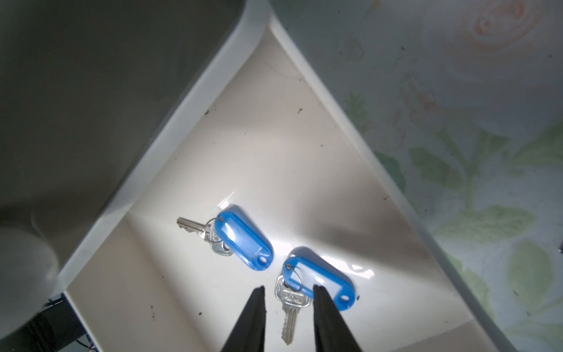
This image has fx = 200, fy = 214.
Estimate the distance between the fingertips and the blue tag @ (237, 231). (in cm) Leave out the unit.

6

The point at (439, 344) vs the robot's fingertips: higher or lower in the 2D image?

lower

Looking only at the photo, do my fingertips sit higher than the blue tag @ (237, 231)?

no

